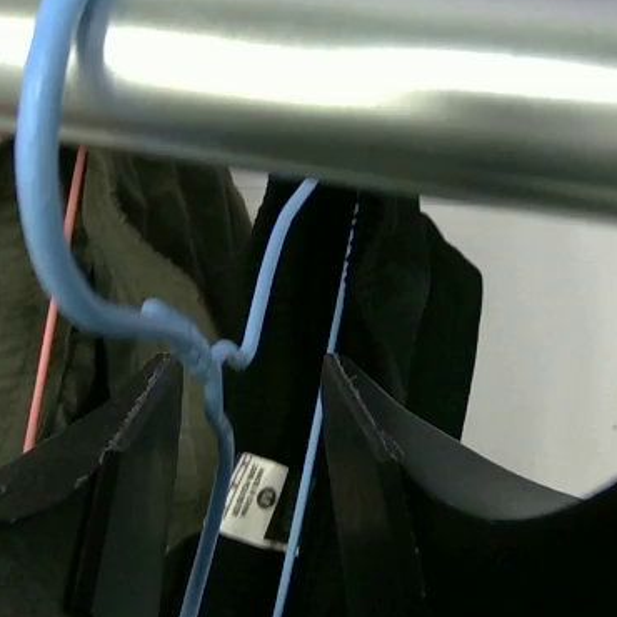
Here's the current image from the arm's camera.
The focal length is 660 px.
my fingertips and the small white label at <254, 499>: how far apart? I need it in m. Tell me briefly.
Approximately 0.113 meters.

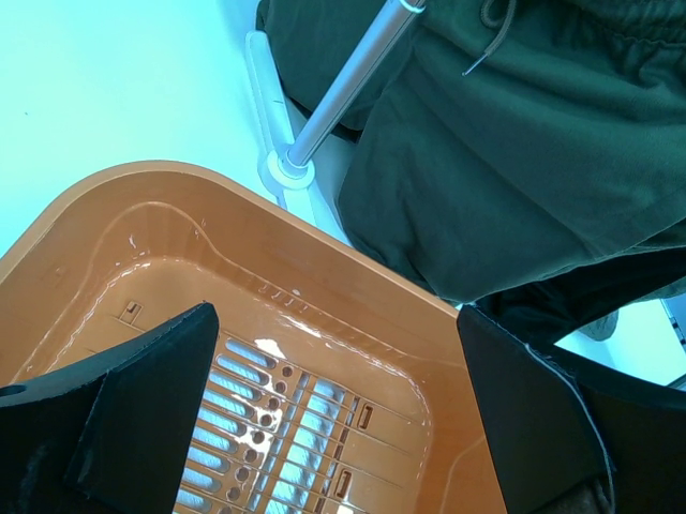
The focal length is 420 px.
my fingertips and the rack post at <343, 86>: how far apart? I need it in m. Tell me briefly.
Approximately 0.254 meters.

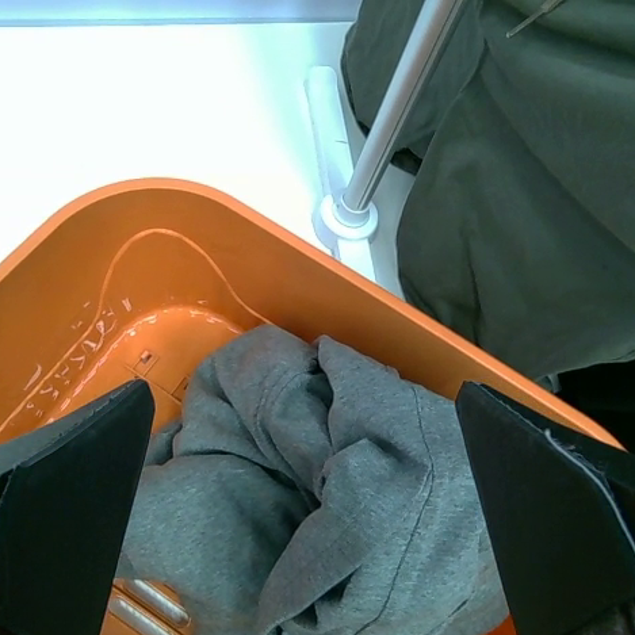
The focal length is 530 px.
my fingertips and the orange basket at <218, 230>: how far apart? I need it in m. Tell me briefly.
Approximately 0.199 meters.

